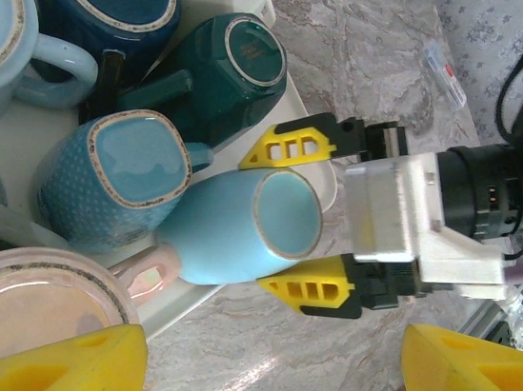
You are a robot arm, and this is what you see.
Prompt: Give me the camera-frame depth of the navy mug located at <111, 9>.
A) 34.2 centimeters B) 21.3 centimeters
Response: B

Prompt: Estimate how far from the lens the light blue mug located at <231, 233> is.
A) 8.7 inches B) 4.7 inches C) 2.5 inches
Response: A

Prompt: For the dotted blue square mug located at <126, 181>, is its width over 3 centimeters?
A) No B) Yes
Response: B

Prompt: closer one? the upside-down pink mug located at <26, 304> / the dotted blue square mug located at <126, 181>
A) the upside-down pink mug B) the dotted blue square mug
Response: A

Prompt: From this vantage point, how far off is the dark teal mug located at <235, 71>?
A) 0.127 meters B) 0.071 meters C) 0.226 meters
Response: C

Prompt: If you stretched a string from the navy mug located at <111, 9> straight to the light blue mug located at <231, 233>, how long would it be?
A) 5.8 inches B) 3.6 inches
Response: A

